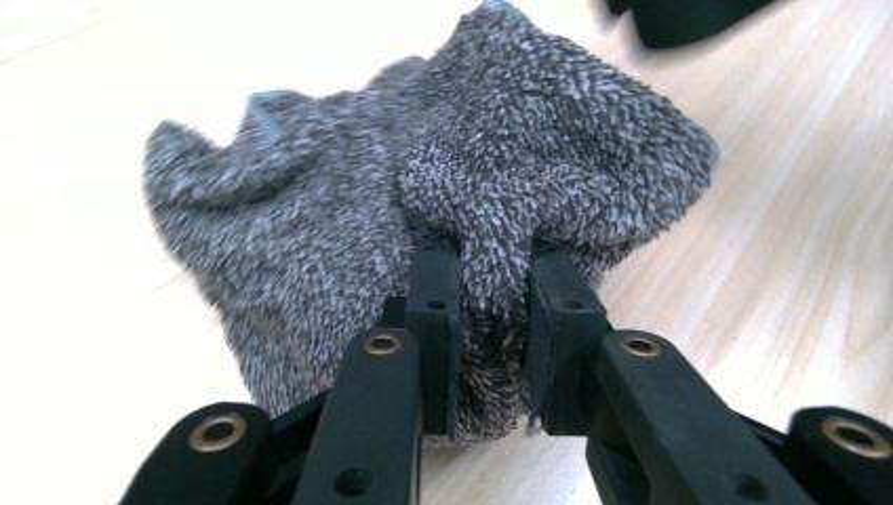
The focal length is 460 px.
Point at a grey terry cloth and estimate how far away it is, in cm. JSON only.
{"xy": [500, 146], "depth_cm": 10.2}
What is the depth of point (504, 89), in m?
0.10
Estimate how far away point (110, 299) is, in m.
0.15
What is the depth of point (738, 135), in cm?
21.1
